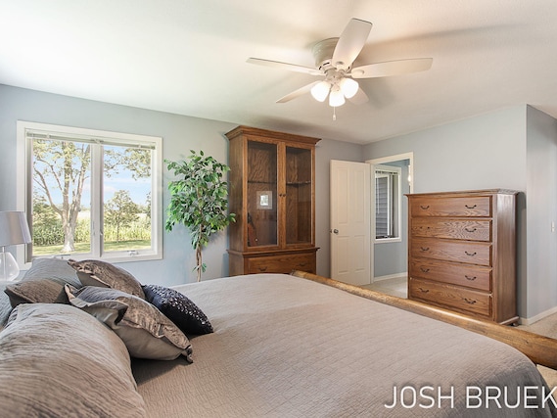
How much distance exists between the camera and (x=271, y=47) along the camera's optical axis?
215 cm

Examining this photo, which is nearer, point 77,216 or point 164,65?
point 164,65

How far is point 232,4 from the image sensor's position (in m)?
1.72

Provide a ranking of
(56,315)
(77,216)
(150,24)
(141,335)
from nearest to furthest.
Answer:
(56,315) < (141,335) < (150,24) < (77,216)

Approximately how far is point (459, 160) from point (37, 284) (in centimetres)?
429

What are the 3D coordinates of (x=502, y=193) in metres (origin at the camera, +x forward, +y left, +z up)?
(3.03, -2.32, 0.16)

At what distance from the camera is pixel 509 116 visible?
333 centimetres

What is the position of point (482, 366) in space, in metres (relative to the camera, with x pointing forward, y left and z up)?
(1.02, -0.71, -0.55)

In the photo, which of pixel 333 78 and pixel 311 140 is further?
pixel 311 140

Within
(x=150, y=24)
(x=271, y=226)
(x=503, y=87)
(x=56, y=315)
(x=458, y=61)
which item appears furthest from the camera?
(x=271, y=226)

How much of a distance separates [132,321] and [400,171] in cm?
577

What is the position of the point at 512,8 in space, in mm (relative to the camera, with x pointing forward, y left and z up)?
(1665, -1335, 1143)

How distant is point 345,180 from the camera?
4909 mm

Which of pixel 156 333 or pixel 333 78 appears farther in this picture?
pixel 333 78

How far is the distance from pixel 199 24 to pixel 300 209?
266cm

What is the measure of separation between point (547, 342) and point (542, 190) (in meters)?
3.07

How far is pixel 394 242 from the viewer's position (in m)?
5.71

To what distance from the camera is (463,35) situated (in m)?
1.96

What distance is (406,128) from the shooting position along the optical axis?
4261 mm

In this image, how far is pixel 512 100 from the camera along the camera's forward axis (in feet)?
10.1

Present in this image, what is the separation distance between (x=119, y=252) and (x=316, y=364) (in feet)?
10.1

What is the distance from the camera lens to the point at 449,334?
1248 mm

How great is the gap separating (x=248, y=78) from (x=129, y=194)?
76.0 inches
